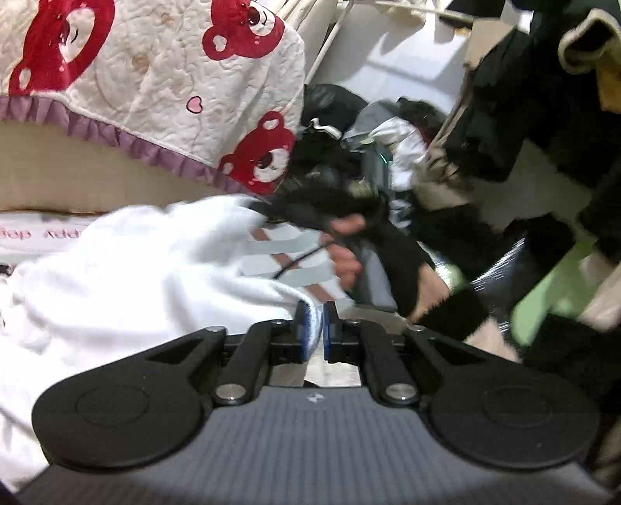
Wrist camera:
Q: Report the depth value at the spot at pixel (210, 181). Answer in cm. Reply in plain English.
A: It's roughly 61.3 cm from the lens.
Q: Report the depth value at the spot at pixel (119, 69). Answer in cm. Reply in plain English.
A: It's roughly 37.7 cm from the lens.
Q: Report the depth value at the spot at pixel (192, 115). Answer in cm. Reply in plain English.
A: It's roughly 52.3 cm from the lens.
Q: Report the depth value at the spot at pixel (250, 484). Answer in cm. Reply in plain English.
A: It's roughly 3.4 cm from the lens.
Q: Report the depth value at the spot at pixel (165, 354). Answer in cm. Reply in plain English.
A: It's roughly 7.6 cm from the lens.
Q: Report the depth value at the spot at pixel (347, 432). Answer in cm. Reply in plain English.
A: It's roughly 4.8 cm from the lens.
Q: How far off is the spot at pixel (119, 69) from the spot at pixel (347, 432)? Answer in cm. Reply in plain English.
A: 60.8 cm
